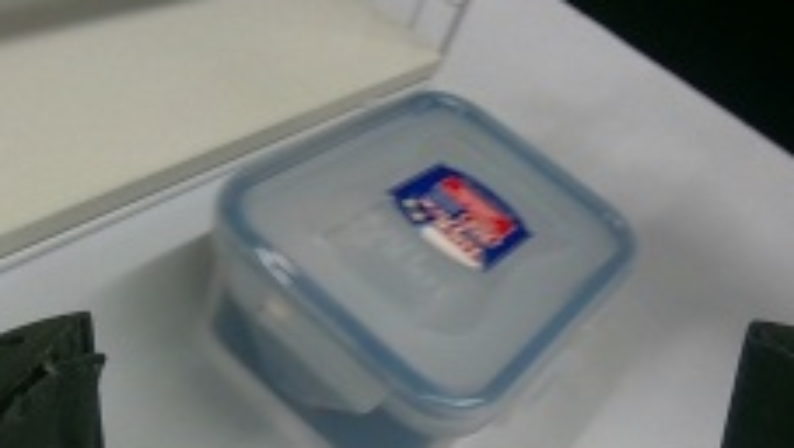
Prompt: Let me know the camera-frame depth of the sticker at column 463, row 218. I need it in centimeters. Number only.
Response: 22.2

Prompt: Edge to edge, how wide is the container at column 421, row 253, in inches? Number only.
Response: 3.7

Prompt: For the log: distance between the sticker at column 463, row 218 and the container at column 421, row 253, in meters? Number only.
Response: 0.024

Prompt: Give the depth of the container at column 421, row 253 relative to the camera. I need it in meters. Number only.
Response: 0.207

